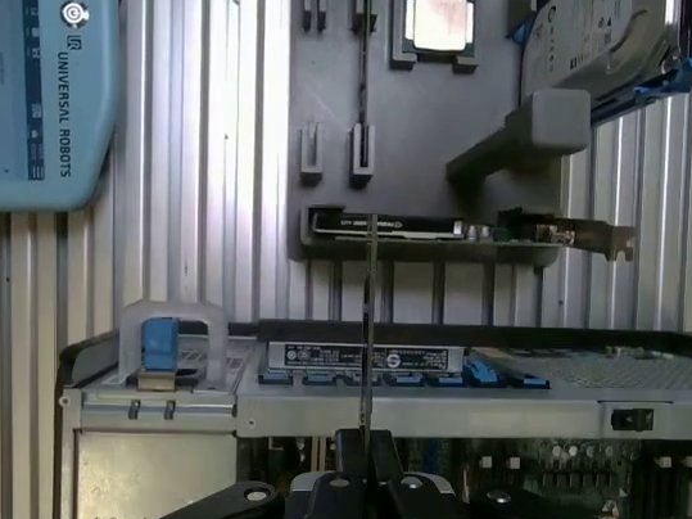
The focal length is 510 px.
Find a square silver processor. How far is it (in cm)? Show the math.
Pixel: (438, 16)
Edges: (406, 20), (473, 20)
Size in the image = 473 − 406 = 67 px
True size ≈ 4.9 cm
Depth = focal length × true size ÷ size in the image = 510 × 4.9 ÷ 67 = 37.3 cm
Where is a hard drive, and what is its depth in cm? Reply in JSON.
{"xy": [618, 39], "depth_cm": 26.9}
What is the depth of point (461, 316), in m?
0.391
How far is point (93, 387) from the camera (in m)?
0.209
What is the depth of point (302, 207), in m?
0.338
